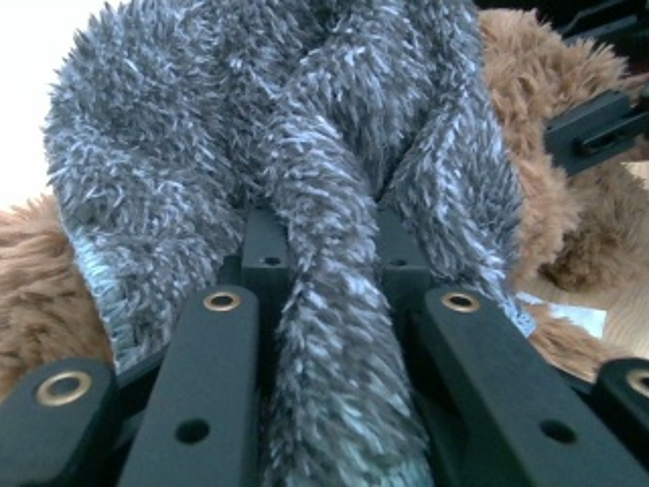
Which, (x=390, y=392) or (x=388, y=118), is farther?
(x=388, y=118)

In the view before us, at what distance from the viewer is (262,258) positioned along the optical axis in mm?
84

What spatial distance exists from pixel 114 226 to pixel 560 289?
234 mm

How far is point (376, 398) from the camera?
6.9cm

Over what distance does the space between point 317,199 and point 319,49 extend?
0.047 metres

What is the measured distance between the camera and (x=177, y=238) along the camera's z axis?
10.9 centimetres

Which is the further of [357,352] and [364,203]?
[364,203]

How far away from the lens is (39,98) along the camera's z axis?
0.280m

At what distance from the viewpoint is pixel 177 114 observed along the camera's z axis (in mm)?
121

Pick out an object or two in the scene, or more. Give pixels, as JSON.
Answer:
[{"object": "bear", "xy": [540, 84]}]

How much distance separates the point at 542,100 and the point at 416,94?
0.106 metres

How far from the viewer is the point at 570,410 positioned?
56mm

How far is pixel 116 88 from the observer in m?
0.118

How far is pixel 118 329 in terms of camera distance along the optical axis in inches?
3.89

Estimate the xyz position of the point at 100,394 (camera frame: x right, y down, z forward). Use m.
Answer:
(-0.030, 0.020, 0.056)

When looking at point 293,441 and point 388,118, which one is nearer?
point 293,441

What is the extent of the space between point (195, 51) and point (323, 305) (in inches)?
3.38

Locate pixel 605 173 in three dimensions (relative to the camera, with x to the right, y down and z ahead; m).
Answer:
(0.130, -0.033, 0.215)
